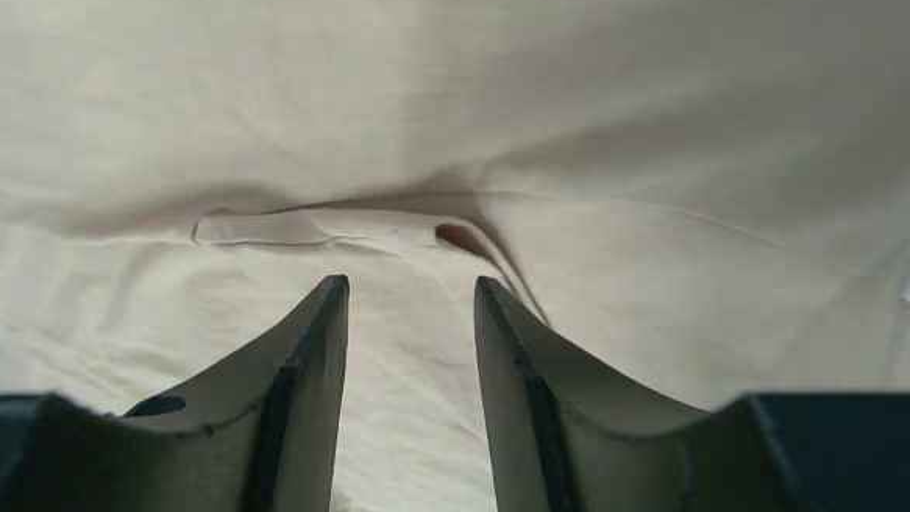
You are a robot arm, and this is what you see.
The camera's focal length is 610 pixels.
How far to the left or right of where the gripper is pointing is the tan cloth at (x=609, y=91)?
Answer:
54 millimetres to the right.
Report the distance the tan cloth at (x=609, y=91) lies ahead of the fingertips along the gripper's heading.
Answer:
Still 48 millimetres.
